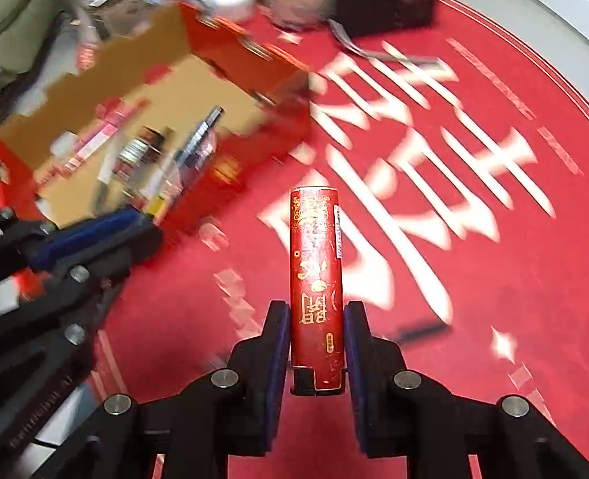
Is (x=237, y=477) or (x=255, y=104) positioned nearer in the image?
(x=237, y=477)

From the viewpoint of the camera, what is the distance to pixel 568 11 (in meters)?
0.961

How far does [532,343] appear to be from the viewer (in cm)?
24.2

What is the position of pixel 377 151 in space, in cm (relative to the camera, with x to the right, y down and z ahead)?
(8.2, -8.6, 33.3)

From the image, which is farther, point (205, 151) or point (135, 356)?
point (135, 356)

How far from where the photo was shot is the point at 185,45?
40.8cm

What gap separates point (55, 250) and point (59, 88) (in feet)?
1.060

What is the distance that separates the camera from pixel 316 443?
0.761 ft

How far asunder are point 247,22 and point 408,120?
300 mm

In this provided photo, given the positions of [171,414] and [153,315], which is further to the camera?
[153,315]

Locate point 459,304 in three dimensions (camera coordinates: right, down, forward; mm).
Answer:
(134, 55, 265)

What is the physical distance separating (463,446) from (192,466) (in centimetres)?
5.1

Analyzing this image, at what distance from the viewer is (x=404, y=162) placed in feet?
1.068

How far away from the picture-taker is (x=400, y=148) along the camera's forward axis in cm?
33.3

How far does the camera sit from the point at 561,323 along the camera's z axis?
244 mm

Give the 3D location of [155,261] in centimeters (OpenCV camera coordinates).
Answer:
(-12.6, 2.1, 30.3)

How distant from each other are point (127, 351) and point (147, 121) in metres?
0.260

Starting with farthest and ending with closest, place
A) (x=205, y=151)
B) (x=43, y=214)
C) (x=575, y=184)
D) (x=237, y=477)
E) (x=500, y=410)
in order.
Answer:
(x=43, y=214) → (x=575, y=184) → (x=237, y=477) → (x=205, y=151) → (x=500, y=410)

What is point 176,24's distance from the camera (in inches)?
14.64

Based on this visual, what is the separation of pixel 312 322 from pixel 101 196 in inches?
11.99

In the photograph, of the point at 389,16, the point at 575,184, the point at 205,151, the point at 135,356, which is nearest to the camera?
the point at 205,151

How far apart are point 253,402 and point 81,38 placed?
0.882m

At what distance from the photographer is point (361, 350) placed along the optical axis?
9.1cm
